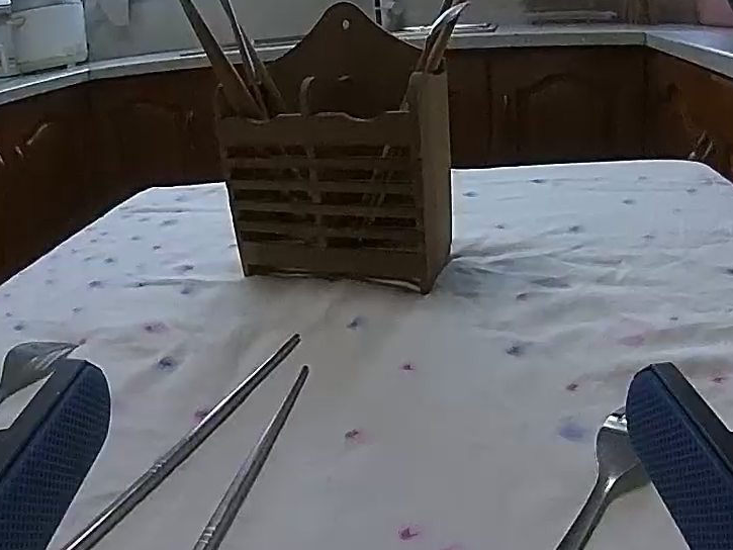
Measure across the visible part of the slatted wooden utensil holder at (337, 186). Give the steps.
Real size ≈ 19.3 cm
Edge pixels: (330, 6), (336, 276)
Apparent size = √((336 − 330)² + (276 − 6)²) = 270 px
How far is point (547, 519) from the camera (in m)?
0.199
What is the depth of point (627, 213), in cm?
48.6
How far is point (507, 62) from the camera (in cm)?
134.3
